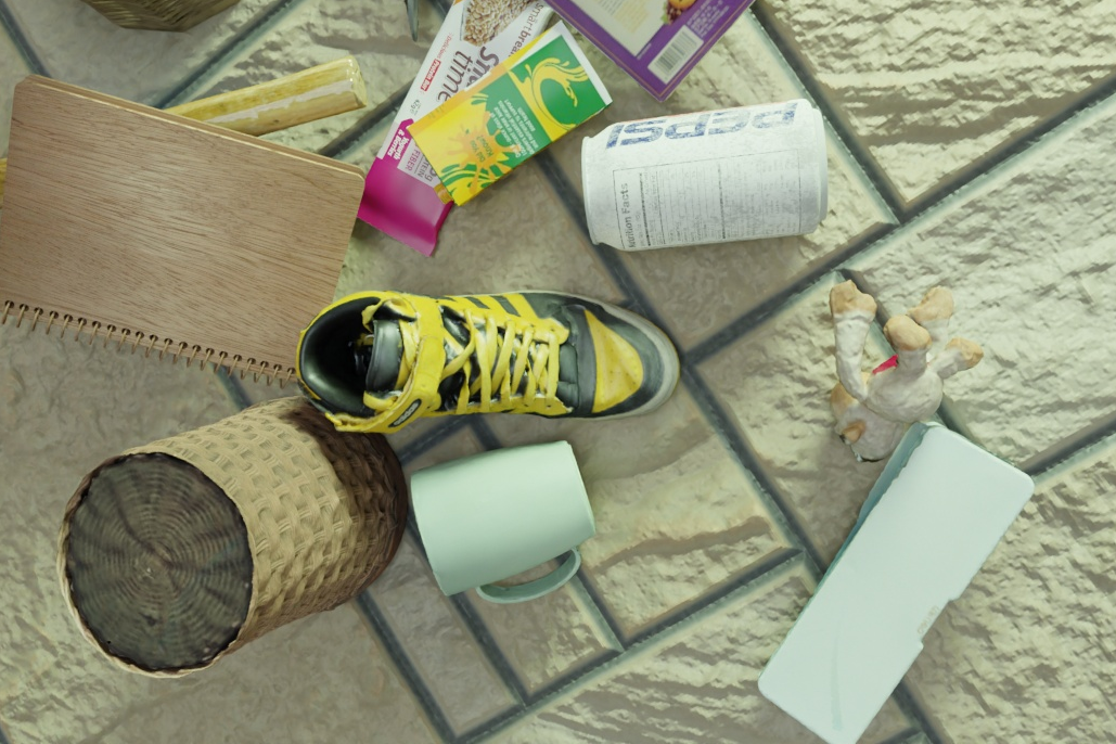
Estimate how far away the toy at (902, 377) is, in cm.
59.0
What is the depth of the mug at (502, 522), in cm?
64.3
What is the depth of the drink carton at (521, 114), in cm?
63.2
